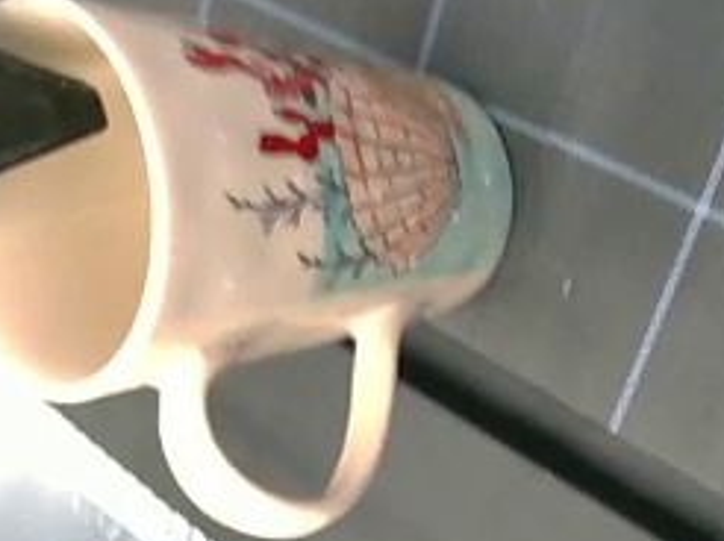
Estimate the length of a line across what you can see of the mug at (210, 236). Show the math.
Actual span ~ 9.8 cm
Opposite edges: (162, 444), (255, 43)
Apparent span = sqrt((255 - 162)**2 + (444 - 43)**2) = 412 px
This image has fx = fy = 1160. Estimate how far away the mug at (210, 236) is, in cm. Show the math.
Distance from the camera = focal length * actual span / apparent span = 1160 * 9.8 / 412 = 27.6 cm
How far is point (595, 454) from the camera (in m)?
0.354
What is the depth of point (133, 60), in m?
0.240
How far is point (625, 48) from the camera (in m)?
0.320
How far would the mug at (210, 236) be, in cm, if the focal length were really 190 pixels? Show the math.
Distance from the camera = focal length * actual span / apparent span = 190 * 9.8 / 412 = 4.5 cm
